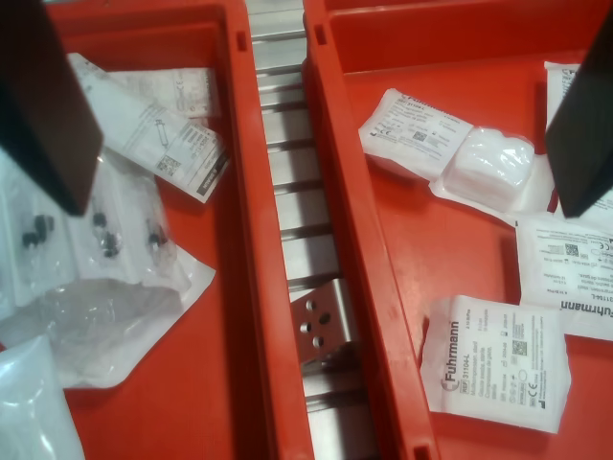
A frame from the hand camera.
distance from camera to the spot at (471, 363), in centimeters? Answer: 34.0 centimeters or so.
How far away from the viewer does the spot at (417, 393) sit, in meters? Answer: I'd say 0.284 meters.
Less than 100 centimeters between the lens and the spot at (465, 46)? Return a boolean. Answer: True
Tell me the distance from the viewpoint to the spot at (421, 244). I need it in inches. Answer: I'd estimate 16.2 inches.
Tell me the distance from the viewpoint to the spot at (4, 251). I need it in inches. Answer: I'd estimate 13.1 inches.
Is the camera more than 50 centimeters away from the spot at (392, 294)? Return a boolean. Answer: False
